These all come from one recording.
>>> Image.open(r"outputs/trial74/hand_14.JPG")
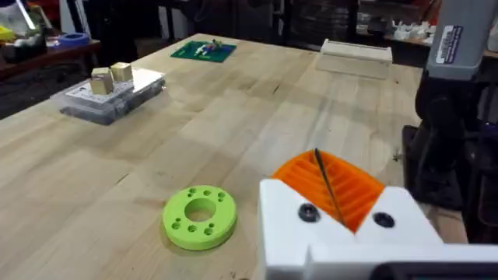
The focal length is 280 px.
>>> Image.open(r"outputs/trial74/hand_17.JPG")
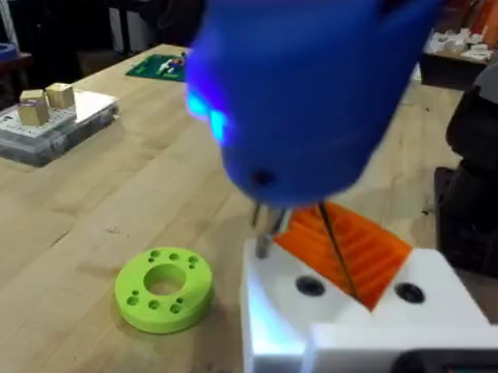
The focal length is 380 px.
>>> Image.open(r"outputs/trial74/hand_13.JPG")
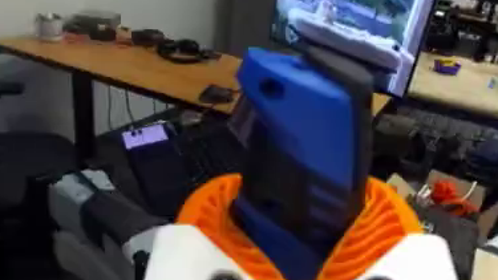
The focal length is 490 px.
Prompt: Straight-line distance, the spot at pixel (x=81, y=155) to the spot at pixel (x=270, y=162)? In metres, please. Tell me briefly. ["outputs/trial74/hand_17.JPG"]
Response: ~0.54 m

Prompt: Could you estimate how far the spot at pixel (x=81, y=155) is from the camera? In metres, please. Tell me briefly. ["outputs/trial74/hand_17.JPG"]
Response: Around 0.55 m.

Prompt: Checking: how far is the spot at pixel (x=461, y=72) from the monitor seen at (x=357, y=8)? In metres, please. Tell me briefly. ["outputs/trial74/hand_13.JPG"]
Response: Best guess: 1.27 m.

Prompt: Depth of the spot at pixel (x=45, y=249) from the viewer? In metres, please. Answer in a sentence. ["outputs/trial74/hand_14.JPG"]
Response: Its depth is about 0.32 m.

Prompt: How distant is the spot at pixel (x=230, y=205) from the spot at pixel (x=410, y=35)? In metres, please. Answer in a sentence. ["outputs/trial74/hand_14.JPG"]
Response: That's roughly 1.83 m.

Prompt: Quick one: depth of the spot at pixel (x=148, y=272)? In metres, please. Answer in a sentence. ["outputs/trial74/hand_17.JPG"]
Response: That's 0.35 m.

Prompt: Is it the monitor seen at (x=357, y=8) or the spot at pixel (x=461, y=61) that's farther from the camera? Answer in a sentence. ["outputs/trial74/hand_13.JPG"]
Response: The spot at pixel (x=461, y=61) lies farther out.

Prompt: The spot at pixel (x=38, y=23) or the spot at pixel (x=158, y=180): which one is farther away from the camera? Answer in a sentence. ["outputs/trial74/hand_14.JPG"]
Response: I think the spot at pixel (x=38, y=23).

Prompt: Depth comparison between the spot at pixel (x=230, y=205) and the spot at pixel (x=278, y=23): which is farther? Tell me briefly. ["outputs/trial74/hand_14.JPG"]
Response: The spot at pixel (x=278, y=23), I'd say.

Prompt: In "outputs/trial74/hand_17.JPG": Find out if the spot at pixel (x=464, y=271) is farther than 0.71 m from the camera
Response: No

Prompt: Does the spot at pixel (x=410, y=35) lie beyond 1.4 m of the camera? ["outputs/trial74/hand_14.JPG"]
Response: Yes

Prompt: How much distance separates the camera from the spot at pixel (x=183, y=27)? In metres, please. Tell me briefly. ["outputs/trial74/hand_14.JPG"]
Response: Close to 2.89 m.

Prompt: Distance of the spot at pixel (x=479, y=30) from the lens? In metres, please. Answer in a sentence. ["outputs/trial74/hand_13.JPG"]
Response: It's 4.79 m away.

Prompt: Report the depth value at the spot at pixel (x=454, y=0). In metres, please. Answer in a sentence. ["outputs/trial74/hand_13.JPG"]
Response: That's 5.12 m.

